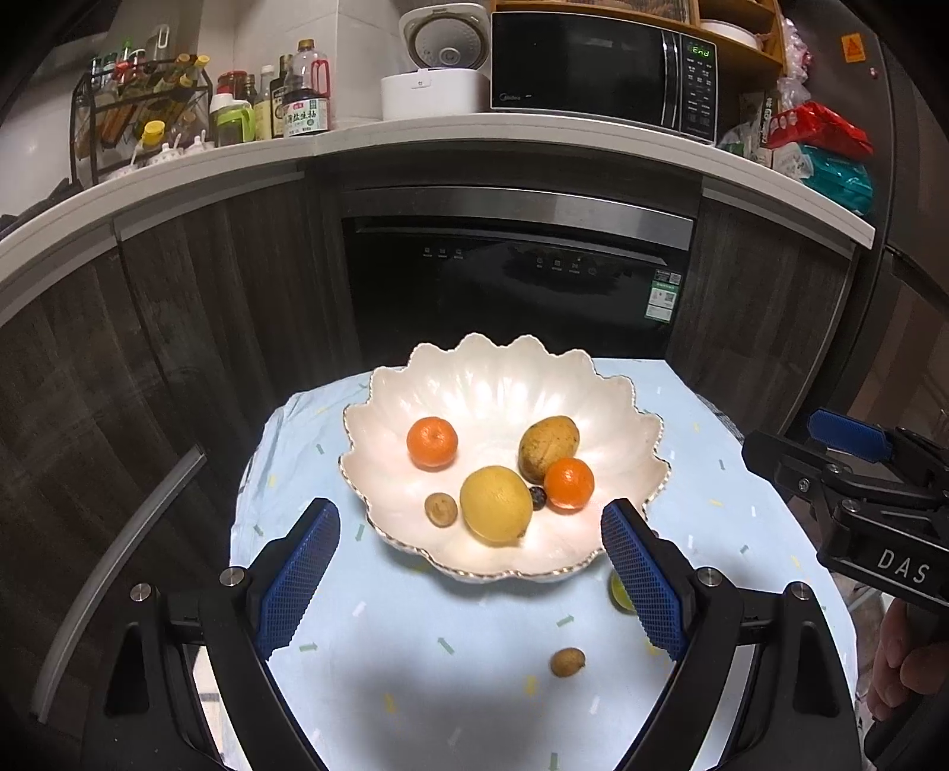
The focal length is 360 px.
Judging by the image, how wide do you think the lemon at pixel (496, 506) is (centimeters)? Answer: 5.4 centimeters
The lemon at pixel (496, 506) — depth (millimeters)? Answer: Roughly 256 millimeters.
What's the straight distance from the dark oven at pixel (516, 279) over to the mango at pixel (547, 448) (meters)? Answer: Best guess: 0.338 meters.
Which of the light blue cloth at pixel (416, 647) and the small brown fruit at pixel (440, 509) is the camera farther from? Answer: The more distant is the small brown fruit.
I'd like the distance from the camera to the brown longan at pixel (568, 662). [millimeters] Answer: Depth: 192 millimeters.
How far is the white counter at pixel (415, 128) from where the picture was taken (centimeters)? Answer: Somewhere near 41.8 centimeters.
